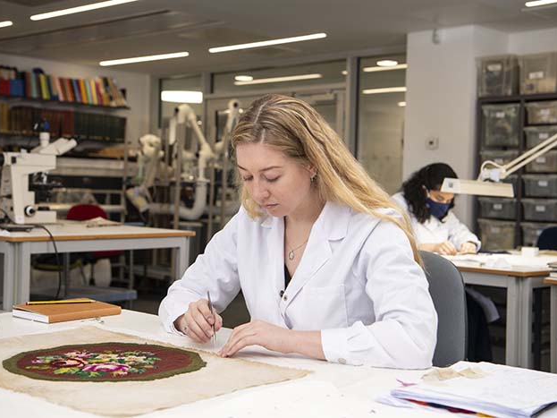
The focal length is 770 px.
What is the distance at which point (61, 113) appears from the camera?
8543 mm

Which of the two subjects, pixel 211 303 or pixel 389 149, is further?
pixel 389 149

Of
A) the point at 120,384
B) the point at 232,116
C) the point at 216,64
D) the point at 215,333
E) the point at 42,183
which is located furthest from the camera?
the point at 216,64

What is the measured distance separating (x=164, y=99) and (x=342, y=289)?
27.5ft

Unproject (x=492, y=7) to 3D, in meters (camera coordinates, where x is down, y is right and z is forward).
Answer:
(-1.49, 1.58, 5.67)

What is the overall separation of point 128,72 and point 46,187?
5.40 m

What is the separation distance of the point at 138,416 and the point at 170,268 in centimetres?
620

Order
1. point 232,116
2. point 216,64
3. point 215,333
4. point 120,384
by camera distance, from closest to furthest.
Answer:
1. point 120,384
2. point 215,333
3. point 232,116
4. point 216,64

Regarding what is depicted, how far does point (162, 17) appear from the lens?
20.6 feet

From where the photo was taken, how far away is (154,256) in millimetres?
7584

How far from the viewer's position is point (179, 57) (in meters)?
8.39

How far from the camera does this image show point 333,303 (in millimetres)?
1699

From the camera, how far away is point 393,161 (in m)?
7.64

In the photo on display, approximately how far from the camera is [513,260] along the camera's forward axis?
13.0 feet

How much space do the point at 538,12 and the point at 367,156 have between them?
8.17ft

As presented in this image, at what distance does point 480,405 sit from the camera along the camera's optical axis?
1166 mm

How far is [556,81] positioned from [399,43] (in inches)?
71.3

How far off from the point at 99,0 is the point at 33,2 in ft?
1.75

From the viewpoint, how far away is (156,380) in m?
1.30

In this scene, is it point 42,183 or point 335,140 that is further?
point 42,183

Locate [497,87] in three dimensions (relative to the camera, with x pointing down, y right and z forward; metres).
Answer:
(-0.99, 1.79, 6.24)

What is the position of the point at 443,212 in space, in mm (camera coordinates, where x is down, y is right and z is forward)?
(21, 955, 4448)
